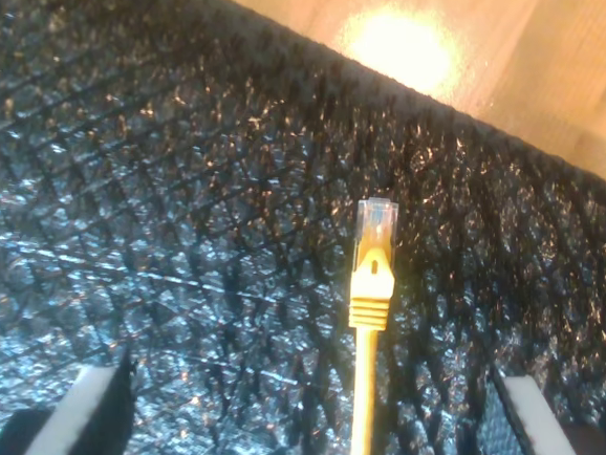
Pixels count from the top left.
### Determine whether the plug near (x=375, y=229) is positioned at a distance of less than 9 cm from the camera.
no

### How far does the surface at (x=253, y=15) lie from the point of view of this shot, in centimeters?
19.6 cm

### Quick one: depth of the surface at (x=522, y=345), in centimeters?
19.9 cm

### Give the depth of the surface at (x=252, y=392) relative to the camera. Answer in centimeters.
20.4 cm

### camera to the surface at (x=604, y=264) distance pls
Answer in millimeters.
197 mm

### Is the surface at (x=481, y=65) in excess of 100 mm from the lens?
yes

